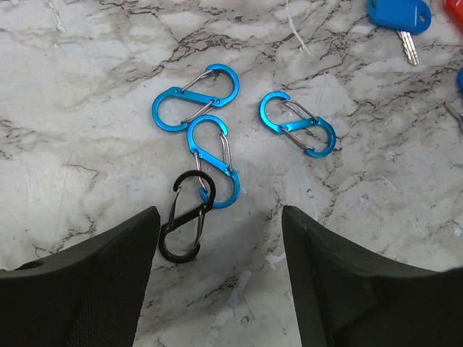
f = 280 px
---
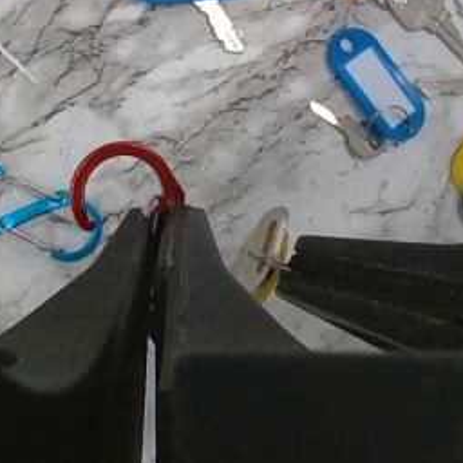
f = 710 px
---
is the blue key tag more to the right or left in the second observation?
right
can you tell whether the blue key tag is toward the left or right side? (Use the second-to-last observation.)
right
